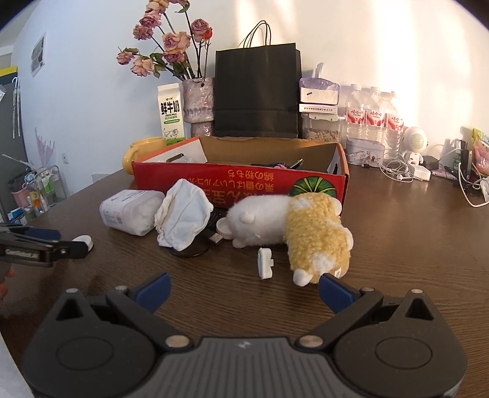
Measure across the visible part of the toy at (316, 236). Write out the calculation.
True size ≈ 5.7 cm
Edge pixels: (286, 243), (349, 230)
Apparent size = √((349 - 286)² + (243 - 230)²) = 64 px
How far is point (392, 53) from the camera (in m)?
0.44
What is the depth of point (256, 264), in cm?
22.5
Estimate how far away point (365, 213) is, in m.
0.31
